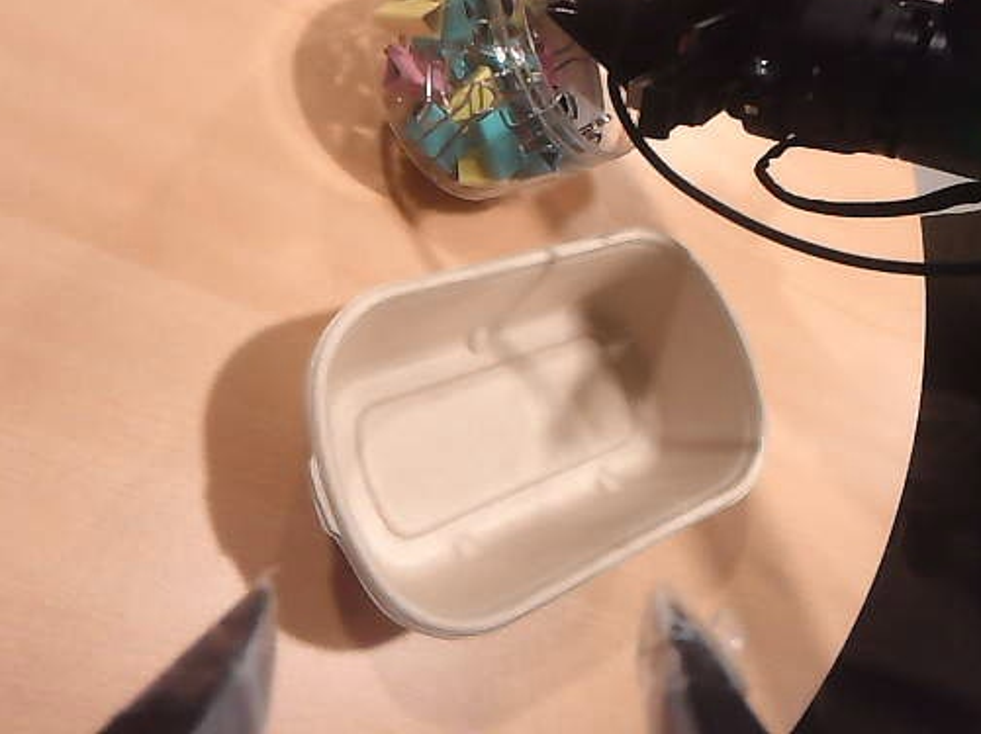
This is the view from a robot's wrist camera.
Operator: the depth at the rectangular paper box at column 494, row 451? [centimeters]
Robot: Approx. 34.8 cm.
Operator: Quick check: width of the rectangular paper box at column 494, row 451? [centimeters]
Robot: Approx. 11.2 cm.
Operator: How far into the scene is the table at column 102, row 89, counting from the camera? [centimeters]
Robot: Approx. 31.6 cm.
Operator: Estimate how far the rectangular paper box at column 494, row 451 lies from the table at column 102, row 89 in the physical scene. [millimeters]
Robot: Approx. 195 mm.
